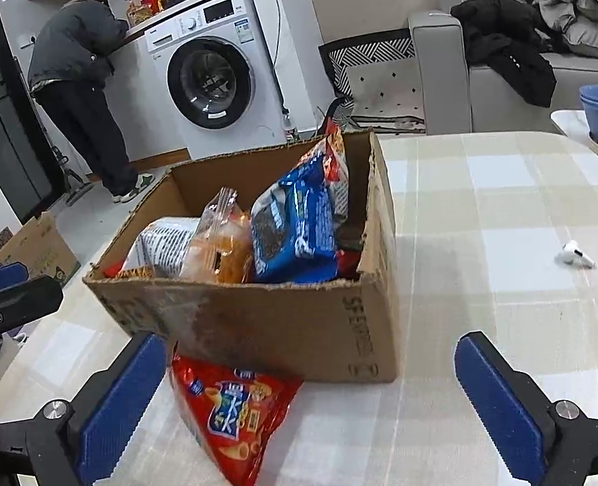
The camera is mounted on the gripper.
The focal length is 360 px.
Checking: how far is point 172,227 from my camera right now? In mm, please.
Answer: 259 mm.
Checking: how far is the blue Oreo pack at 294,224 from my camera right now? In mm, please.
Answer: 194 mm.
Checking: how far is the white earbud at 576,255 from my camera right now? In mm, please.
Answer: 244 mm.
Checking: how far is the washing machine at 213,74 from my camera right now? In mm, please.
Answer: 2072 mm.
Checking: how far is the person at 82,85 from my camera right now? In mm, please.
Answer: 1718 mm.
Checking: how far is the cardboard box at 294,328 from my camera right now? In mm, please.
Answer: 199 mm.
